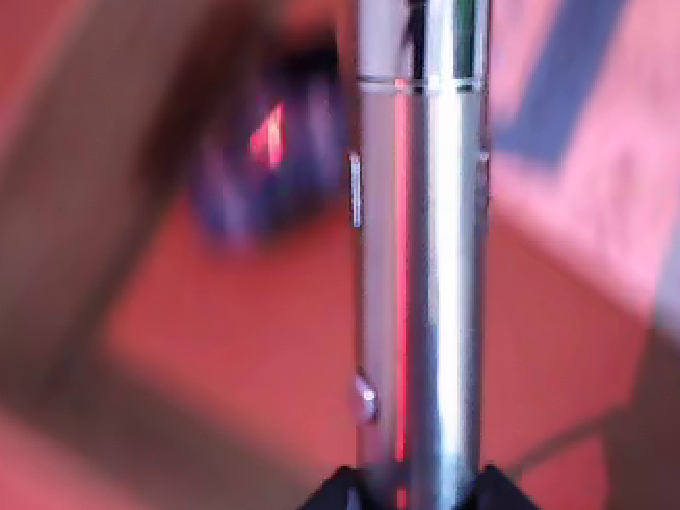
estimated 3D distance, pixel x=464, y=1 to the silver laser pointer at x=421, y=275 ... 31 mm
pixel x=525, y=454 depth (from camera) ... 244 mm
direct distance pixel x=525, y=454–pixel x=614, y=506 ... 26 mm
